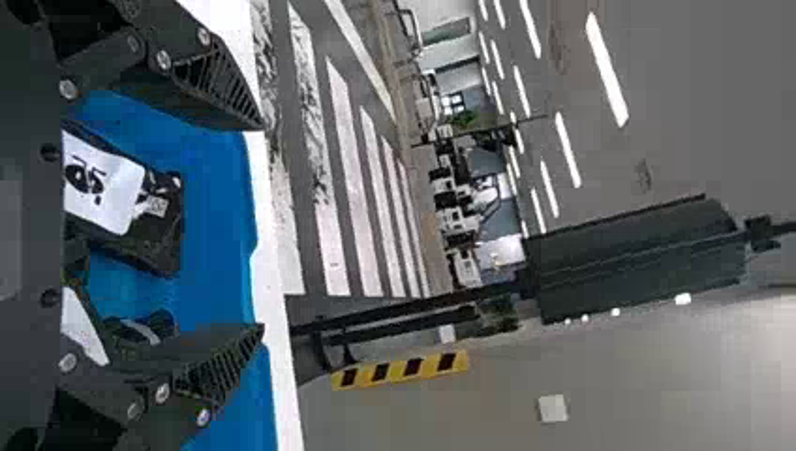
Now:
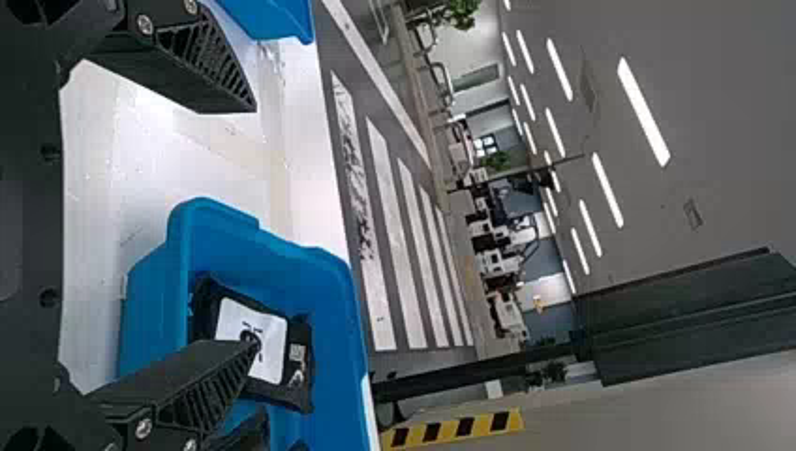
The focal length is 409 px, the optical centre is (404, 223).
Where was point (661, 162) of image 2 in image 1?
[619, 123]
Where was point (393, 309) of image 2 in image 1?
[348, 256]
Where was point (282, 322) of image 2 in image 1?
[139, 169]
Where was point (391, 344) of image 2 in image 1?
[344, 290]
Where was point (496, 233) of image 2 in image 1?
[458, 192]
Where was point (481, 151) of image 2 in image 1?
[448, 109]
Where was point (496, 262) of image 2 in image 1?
[457, 219]
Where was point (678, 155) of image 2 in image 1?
[634, 116]
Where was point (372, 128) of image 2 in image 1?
[332, 70]
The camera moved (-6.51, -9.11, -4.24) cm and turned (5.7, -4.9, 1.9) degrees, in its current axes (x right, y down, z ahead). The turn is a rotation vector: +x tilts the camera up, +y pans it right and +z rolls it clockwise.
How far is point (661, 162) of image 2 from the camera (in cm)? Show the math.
In image 1: (619, 123)
Lens distortion: small
Without the rotation = (619, 123) rotated by (-5.7, 4.9, -1.9) degrees = (658, 154)
Parallax in y = 154 - 162 = -8 px, too small to triangulate
Depth ≈ 420.9 cm
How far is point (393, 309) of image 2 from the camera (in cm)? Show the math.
In image 1: (348, 256)
Lens distortion: small
Without the rotation = (348, 256) rotated by (-5.7, 4.9, -1.9) degrees = (385, 298)
Parallax in y = 298 - 309 = -11 px
Pixels from centre = 298 - 223 = 75 px
Depth = (focal length × move down - pixels from centre × move ahead) / parallax = (409 × (-9.11) - 75 × (-4.24)) / (-11) = (-3725.99 - (-318)) / (-11) = -3407.99 / (-11) = 309.8 cm
